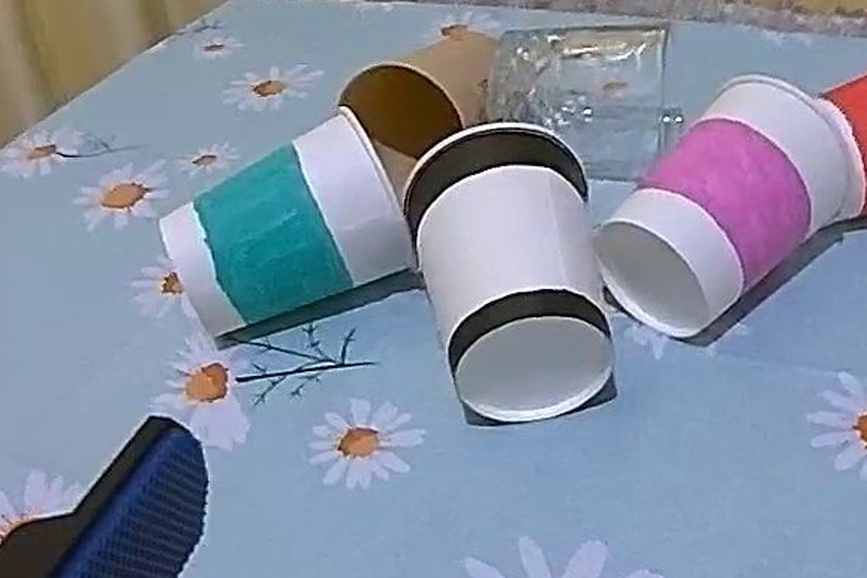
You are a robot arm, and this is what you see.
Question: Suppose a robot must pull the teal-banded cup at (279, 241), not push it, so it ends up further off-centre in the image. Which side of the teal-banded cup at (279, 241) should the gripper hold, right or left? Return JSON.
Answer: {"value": "left"}

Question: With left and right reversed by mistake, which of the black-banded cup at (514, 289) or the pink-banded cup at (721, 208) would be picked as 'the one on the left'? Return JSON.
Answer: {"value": "the pink-banded cup"}

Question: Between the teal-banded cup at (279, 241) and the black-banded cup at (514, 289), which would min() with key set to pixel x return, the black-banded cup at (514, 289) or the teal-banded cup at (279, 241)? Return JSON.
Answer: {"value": "the teal-banded cup"}

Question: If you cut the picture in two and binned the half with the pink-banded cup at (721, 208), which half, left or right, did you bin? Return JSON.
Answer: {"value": "right"}

